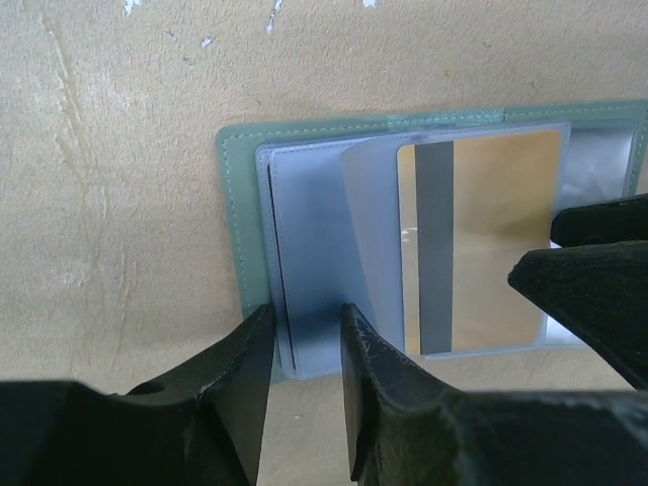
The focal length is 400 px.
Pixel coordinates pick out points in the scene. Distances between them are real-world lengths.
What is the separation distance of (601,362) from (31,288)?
0.868ft

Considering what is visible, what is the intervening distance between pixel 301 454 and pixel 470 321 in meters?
0.102

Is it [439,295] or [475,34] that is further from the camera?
[439,295]

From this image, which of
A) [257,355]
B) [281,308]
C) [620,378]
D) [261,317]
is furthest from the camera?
[620,378]

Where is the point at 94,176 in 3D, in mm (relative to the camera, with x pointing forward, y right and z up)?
(126, -76, 23)

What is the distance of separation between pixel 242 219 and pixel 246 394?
0.223 feet

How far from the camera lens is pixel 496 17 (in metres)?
0.134

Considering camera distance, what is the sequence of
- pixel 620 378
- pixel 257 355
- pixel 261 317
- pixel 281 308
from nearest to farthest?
pixel 257 355, pixel 261 317, pixel 281 308, pixel 620 378

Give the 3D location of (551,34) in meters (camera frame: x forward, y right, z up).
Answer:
(0.140, 0.080, 0.076)

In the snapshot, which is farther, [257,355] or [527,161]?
[527,161]

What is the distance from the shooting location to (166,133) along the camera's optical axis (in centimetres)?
12.6

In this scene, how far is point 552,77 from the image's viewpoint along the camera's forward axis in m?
0.146

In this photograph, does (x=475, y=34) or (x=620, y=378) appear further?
(x=620, y=378)

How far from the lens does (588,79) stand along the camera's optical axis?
0.149 metres

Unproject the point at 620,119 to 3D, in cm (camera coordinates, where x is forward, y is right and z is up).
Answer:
(15.5, 11.6, 5.0)

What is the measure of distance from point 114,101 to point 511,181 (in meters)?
0.134

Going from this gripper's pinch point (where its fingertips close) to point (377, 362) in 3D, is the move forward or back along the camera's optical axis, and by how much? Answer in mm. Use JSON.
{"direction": "back", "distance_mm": 60}

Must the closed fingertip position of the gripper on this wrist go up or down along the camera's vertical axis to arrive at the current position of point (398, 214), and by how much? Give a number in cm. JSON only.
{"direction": "up", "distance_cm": 3.6}

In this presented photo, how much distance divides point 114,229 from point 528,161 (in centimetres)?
14.5

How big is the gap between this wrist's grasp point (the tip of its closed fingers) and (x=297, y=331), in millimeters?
10

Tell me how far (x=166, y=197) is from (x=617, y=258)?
13.3 centimetres

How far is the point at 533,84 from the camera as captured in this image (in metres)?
0.146

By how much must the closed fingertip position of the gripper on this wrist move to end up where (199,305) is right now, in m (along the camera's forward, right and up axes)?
(0.001, -0.041, 0.002)

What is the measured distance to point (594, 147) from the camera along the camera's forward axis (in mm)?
150

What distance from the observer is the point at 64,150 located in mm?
121

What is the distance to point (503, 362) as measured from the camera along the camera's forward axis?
194 millimetres

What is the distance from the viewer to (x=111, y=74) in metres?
0.117
